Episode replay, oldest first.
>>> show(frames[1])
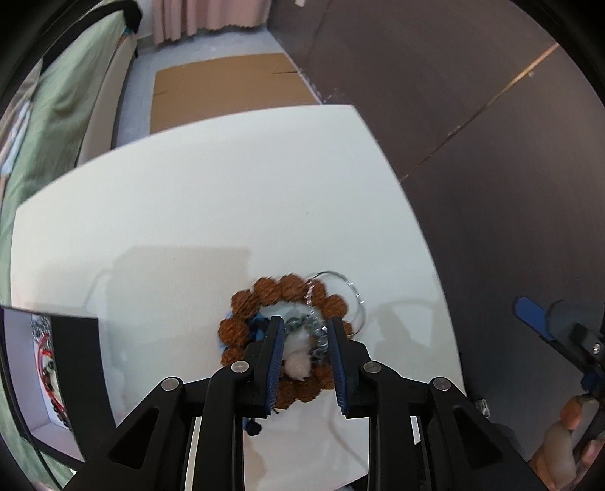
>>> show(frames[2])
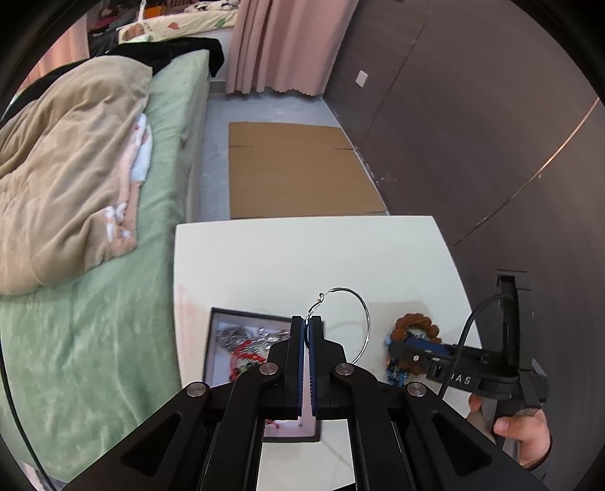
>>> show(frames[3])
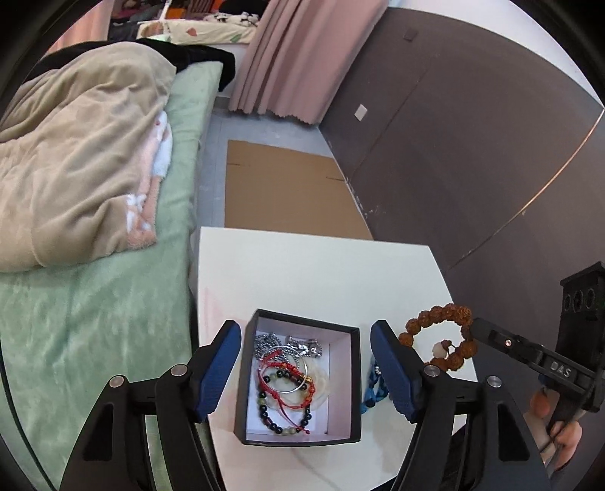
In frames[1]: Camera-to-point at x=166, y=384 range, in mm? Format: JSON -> {"answer_mm": 65}
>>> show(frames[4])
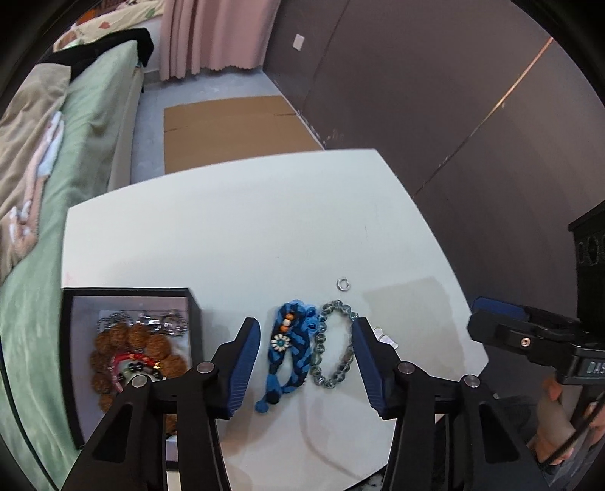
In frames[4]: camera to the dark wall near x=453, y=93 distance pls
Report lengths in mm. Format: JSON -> {"answer_mm": 399}
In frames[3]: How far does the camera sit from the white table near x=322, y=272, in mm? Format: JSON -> {"answer_mm": 318}
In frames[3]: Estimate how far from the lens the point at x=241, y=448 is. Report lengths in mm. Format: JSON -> {"answer_mm": 165}
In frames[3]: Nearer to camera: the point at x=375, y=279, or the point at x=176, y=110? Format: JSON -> {"answer": "point at x=375, y=279"}
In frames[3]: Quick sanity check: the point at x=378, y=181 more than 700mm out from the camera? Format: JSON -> {"answer": true}
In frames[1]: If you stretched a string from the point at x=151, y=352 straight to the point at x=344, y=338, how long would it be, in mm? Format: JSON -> {"answer_mm": 136}
